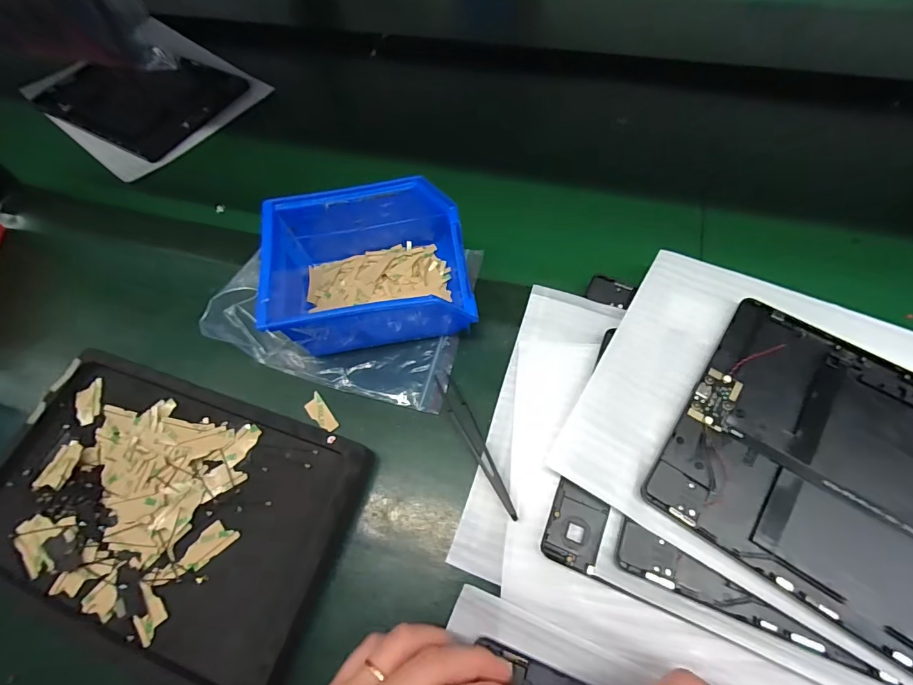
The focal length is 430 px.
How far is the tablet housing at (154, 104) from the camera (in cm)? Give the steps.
Edges: (33, 101), (249, 86)
True size across the line of sight ≈ 28.6 cm
Size in the image = √((249 − 33)² + (101 − 86)²) = 217 px
Depth = focal length × true size / size in the image = 430 × 28.6 / 217 = 56.7 cm
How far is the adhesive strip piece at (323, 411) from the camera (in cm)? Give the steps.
Edges: (312, 394), (337, 429)
True size across the line of sight ≈ 3.2 cm
Size in the image = √((337 − 312)² + (429 − 394)²) = 43 px
Depth = focal length × true size / size in the image = 430 × 3.2 / 43 = 32.0 cm
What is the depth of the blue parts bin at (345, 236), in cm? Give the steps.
Edges: (258, 284), (464, 251)
True size across the line of sight ≈ 15.9 cm
Size in the image = √((464 − 258)² + (284 − 251)²) = 209 px
Depth = focal length × true size / size in the image = 430 × 15.9 / 209 = 32.7 cm
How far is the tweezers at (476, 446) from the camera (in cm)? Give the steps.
Edges: (438, 377), (516, 520)
True size across the line of sight ≈ 11.1 cm
Size in the image = √((516 − 438)² + (520 − 377)²) = 163 px
Depth = focal length × true size / size in the image = 430 × 11.1 / 163 = 29.3 cm
